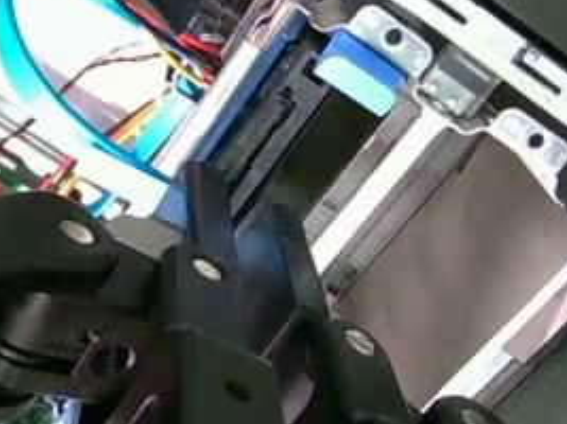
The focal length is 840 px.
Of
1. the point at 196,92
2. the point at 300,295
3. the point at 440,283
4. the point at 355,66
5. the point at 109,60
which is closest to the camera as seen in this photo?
the point at 300,295

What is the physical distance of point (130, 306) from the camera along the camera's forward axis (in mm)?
117

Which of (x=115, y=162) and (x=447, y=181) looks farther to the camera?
(x=447, y=181)

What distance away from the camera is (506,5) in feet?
0.50

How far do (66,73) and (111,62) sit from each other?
2.1 centimetres

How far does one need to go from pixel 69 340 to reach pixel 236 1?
205 millimetres

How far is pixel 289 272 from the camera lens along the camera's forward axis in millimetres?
142

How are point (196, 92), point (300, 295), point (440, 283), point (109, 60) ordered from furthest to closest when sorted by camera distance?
1. point (109, 60)
2. point (440, 283)
3. point (196, 92)
4. point (300, 295)

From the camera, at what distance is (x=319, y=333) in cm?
12.7

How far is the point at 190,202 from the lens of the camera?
0.15 metres

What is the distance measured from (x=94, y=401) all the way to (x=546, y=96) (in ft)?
0.33

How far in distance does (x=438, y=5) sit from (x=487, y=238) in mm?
125

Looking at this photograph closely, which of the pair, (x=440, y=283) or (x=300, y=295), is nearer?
(x=300, y=295)

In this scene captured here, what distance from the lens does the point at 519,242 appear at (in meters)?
0.24

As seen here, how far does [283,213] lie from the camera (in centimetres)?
16.4

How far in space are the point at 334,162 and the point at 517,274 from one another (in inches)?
2.41

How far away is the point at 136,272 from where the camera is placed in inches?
4.78

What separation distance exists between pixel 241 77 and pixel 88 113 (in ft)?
0.56

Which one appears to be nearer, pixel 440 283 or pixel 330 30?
pixel 330 30

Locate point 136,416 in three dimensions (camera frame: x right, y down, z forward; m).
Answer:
(-0.017, 0.024, 0.095)

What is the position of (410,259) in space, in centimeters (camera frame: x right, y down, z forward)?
(4.7, 1.8, 32.4)

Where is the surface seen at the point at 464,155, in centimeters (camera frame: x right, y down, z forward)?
(6.8, -2.1, 33.9)

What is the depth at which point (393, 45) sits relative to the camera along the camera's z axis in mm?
172
